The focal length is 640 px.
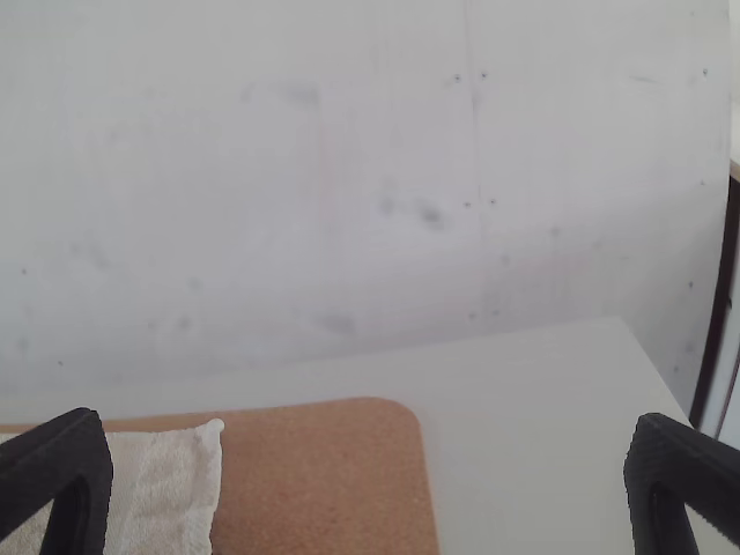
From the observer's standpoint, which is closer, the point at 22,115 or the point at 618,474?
the point at 618,474

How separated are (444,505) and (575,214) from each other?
51.1 centimetres

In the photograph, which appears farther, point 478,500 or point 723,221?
point 723,221

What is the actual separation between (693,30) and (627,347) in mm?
460

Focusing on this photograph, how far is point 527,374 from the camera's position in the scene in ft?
1.52

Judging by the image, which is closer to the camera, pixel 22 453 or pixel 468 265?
pixel 22 453

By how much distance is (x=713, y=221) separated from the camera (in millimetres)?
787

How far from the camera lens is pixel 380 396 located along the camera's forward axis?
46.1 cm

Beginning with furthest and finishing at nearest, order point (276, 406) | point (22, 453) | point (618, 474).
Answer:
1. point (276, 406)
2. point (618, 474)
3. point (22, 453)

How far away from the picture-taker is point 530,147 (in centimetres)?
72.1

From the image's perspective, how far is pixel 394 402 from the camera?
44.4cm

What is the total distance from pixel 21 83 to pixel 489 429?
25.81 inches

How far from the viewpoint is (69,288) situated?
769mm

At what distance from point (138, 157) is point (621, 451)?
1.983 feet

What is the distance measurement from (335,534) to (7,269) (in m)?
0.66

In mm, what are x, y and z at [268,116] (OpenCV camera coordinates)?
(-123, -197, 683)

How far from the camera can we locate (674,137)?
2.365 feet

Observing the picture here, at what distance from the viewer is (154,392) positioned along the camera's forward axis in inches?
19.12

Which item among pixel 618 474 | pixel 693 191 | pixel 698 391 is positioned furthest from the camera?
pixel 698 391

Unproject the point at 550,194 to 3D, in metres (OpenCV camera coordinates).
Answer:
(0.211, -0.119, 0.752)

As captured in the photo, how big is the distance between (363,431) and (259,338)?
435 mm

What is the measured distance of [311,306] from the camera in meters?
0.81

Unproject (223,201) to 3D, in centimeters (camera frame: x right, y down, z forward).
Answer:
(-18.3, -10.7, 73.0)
